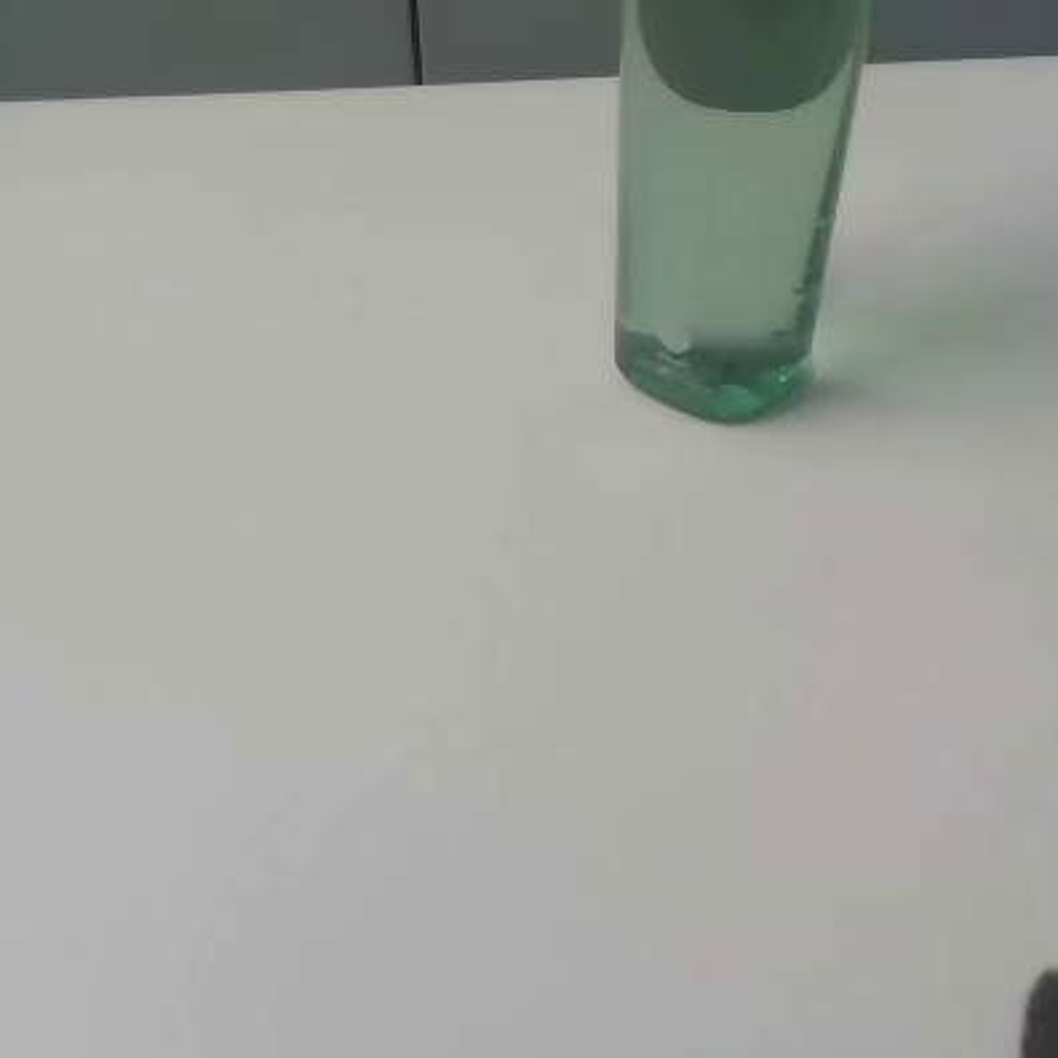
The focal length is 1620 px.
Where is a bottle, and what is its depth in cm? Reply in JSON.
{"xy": [728, 217], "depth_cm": 47.7}
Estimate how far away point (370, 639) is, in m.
0.48
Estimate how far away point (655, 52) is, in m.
0.45
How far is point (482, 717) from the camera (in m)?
0.46
